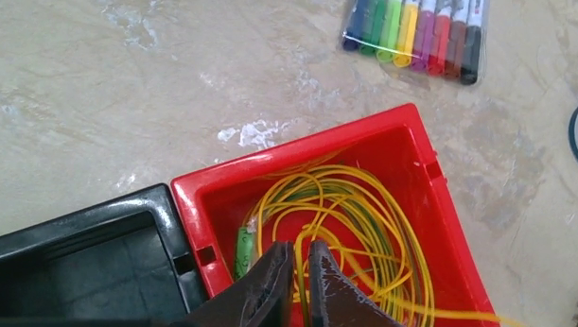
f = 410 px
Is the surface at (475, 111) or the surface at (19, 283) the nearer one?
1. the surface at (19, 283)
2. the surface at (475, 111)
1
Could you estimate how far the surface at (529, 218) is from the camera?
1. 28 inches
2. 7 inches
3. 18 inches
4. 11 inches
4
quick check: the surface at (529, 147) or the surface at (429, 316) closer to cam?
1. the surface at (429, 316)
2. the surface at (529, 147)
1
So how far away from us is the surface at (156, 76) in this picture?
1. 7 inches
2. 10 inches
2
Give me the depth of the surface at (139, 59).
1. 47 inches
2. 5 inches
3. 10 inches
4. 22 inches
3
